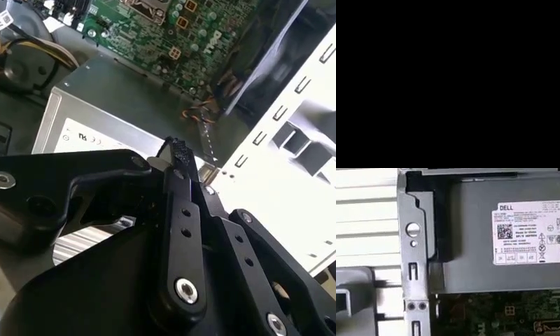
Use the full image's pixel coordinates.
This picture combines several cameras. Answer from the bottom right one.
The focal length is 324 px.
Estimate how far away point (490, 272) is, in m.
0.22
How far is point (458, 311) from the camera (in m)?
0.34
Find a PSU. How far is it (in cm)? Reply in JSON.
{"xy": [531, 234], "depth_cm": 22.2}
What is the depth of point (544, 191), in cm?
22.0
